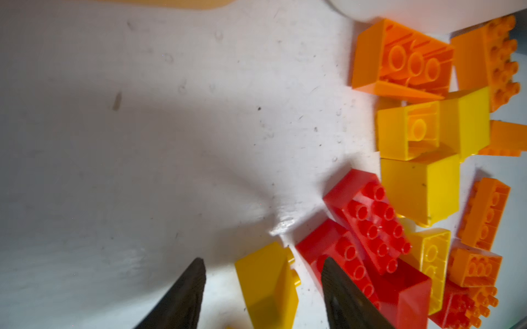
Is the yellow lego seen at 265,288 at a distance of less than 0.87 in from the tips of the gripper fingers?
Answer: yes
